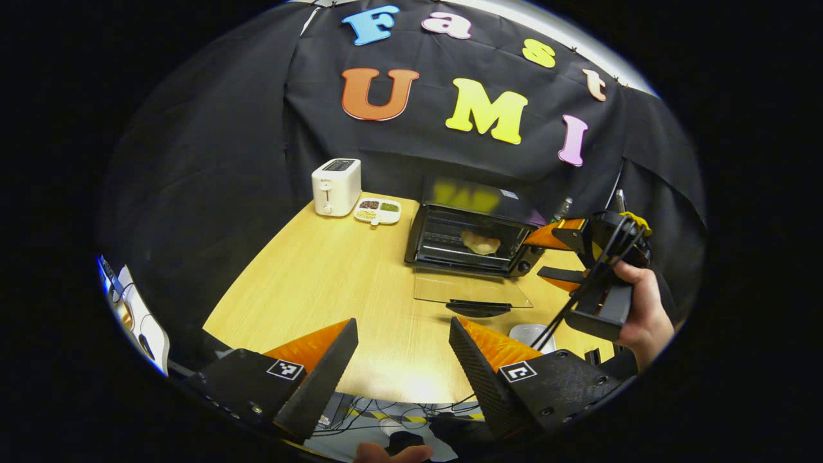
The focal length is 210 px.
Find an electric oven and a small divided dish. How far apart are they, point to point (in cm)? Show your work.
Electric oven: pixel (472, 238), depth ≈ 48.1 cm
Small divided dish: pixel (377, 210), depth ≈ 65.8 cm
Difference in the image plane ≈ 27.6 cm
Depth difference = 65.8 - 48.1 = 17.7 cm
Total distance = sqrt(difference in the image plane^2 + depth difference^2) = sqrt(27.6^2 + 17.7^2) = 32.8 cm
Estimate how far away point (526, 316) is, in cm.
38.6
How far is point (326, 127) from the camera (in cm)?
67.9
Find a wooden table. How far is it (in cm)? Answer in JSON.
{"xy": [334, 276], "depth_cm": 43.1}
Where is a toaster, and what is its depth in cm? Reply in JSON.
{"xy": [336, 186], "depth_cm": 54.3}
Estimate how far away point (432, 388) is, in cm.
25.1
